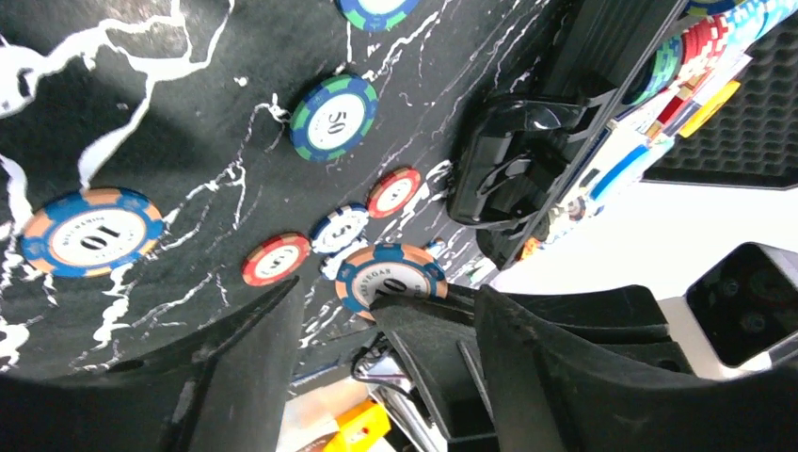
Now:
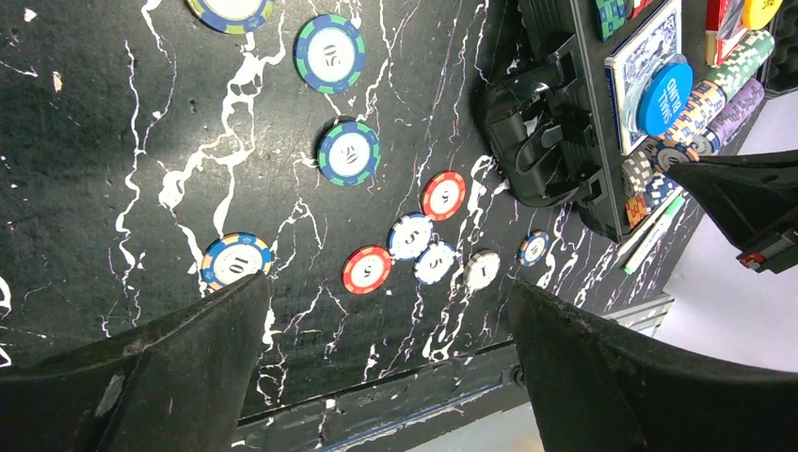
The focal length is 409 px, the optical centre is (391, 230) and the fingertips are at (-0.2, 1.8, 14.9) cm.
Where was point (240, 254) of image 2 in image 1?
[110, 223]
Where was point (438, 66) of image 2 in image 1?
[472, 47]
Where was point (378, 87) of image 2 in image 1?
[409, 44]
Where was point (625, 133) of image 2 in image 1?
[573, 189]
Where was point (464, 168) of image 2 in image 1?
[425, 168]
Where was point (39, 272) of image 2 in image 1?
out of view
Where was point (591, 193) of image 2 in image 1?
[513, 228]
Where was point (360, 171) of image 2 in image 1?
[336, 147]
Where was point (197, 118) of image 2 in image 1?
out of view
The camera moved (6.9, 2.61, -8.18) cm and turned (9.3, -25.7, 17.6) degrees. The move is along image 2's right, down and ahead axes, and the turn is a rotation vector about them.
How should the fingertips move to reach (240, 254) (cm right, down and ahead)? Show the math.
Same point in image 1: (110, 223)
Lens distortion: small
With the camera's turn undone = (110, 223) rotated by (-9.3, 25.7, -17.6) degrees = (341, 333)
Shift in x = 341 - 240 = 101 px
Pixels from centre = 341 - 391 = -50 px
Depth = (focal length · move right - pixels from centre · move ahead) / shift = (409 · 6.9 - (-50) · (-8.18)) / 101 = (2822.1 - 409) / 101 = 2413.1 / 101 = 23.9 cm
Right of the camera = (x - centre x) · depth / focal length = (240 - 391) · 23.9 / 409 = -8.8 cm
Down from the camera = (y - centre y) · depth / focal length = (254 - 230) · 23.9 / 409 = 1.4 cm
Offset = (right, down, depth) - fingertips = (-8.8, 1.4, 23.9) - (-0.2, 1.8, 14.9) = (-8.6, -0.4, 9.0) cm
Between the fingers? no
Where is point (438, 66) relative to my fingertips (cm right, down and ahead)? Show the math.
Same point in image 1: (472, 47)
Lens distortion: small
With the camera's turn undone = (472, 47) rotated by (-9.3, 25.7, -17.6) degrees = (618, 50)
Shift in x = 618 - 438 = 180 px
Pixels from centre = 618 - 391 = 227 px
Depth = (focal length · move right - pixels from centre · move ahead) / shift = (409 · 6.9 - 227 · (-8.18)) / 180 = (2822.1 - (-1856.86)) / 180 = 4678.96 / 180 = 26.0 cm
Right of the camera = (x - centre x) · depth / focal length = (438 - 391) · 26.0 / 409 = 3.0 cm
Down from the camera = (y - centre y) · depth / focal length = (66 - 230) · 26.0 / 409 = -10.4 cm
Offset = (right, down, depth) - fingertips = (3.0, -10.4, 26.0) - (-0.2, 1.8, 14.9) = (3.2, -12.2, 11.1) cm
Between the fingers? no
